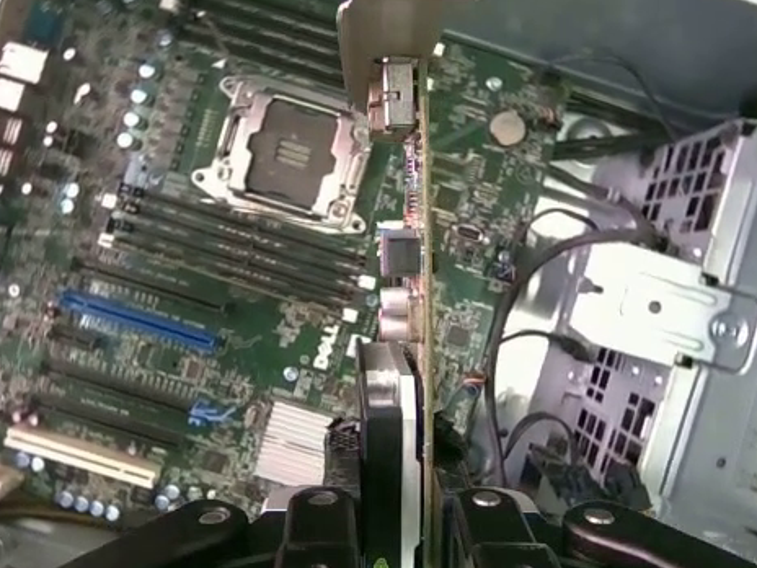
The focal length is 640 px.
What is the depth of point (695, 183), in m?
0.336
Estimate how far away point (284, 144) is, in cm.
37.2
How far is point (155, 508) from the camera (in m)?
0.388
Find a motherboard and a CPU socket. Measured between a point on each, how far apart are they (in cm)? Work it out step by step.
Motherboard: at (198, 196), depth: about 37.2 cm
CPU socket: at (292, 152), depth: about 37.3 cm
Difference in the image plane: about 6.1 cm
Depth difference = 37.3 - 37.2 = 0.1 cm
Straight-line distance = sqrt(difference in the image plane^2 + depth difference^2) = sqrt(6.1^2 + 0.1^2) = 6.1 cm
